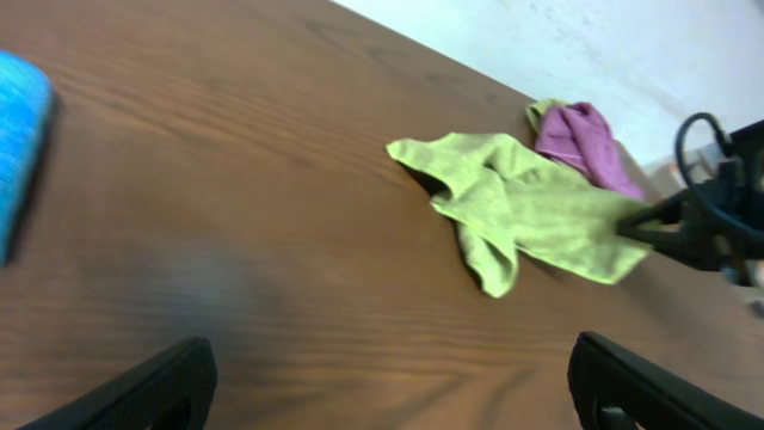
quick one: does the light green cloth at column 521, row 203 move right or left to get to the blue cloth at column 25, row 84?
left
camera-relative depth of the blue cloth at column 25, row 84 versus the light green cloth at column 521, row 203: closer or farther?
closer
Ignoring horizontal offset, is the light green cloth at column 521, row 203 down or up from the blue cloth at column 25, row 84 in the frame?
down
